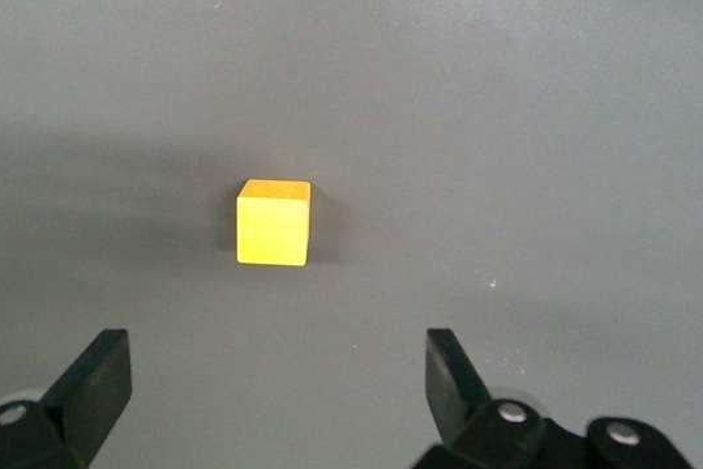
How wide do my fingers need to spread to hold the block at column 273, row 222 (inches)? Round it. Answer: 2 in
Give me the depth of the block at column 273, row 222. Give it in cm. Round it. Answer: 36 cm
